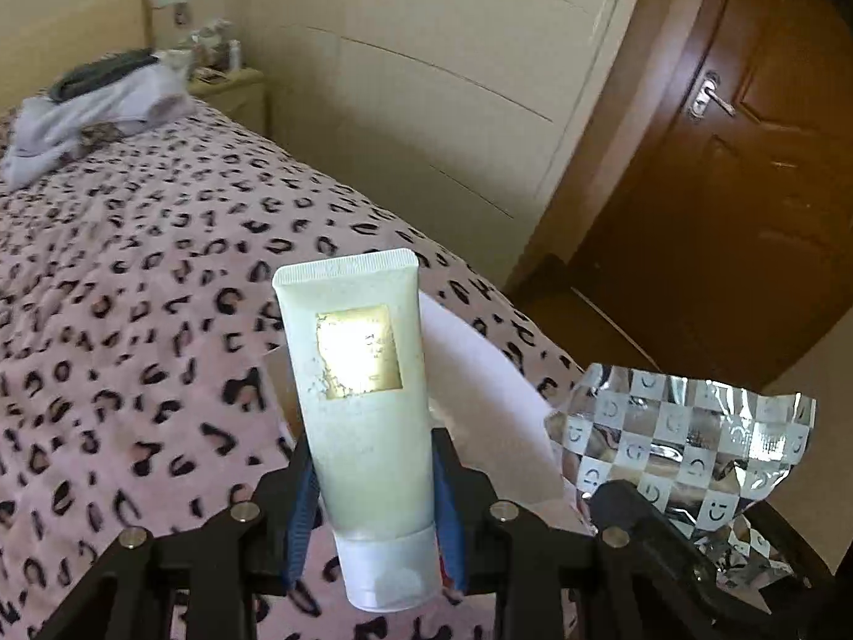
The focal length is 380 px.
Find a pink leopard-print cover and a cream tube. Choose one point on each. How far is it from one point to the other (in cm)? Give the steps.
Pink leopard-print cover: pixel (84, 325), depth ≈ 36.9 cm
Cream tube: pixel (349, 311), depth ≈ 10.9 cm
Difference across the image ≈ 34.9 cm
Depth difference = 36.9 - 10.9 = 26.0 cm
Straight-line distance = sqrt(difference across the image^2 + depth difference^2) = sqrt(34.9^2 + 26.0^2) = 43.5 cm
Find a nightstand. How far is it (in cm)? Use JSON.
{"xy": [239, 96], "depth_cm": 127.2}
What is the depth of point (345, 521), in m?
0.102
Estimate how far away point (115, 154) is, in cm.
62.4
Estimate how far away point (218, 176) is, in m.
0.569
